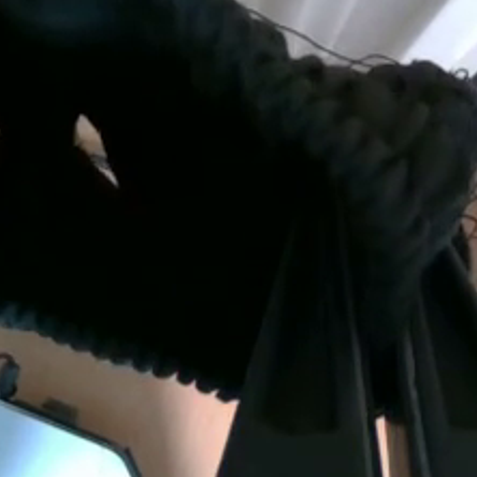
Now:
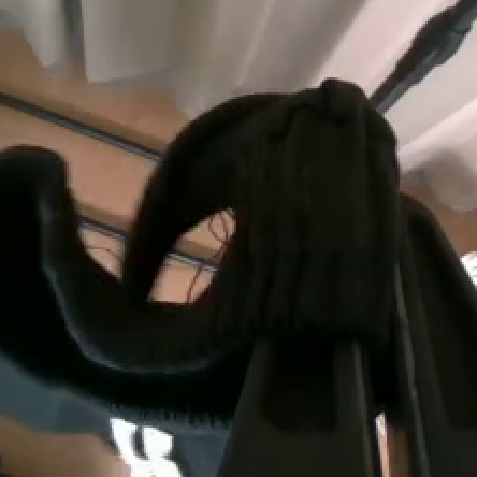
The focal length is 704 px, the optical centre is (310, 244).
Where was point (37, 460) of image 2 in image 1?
[112, 416]
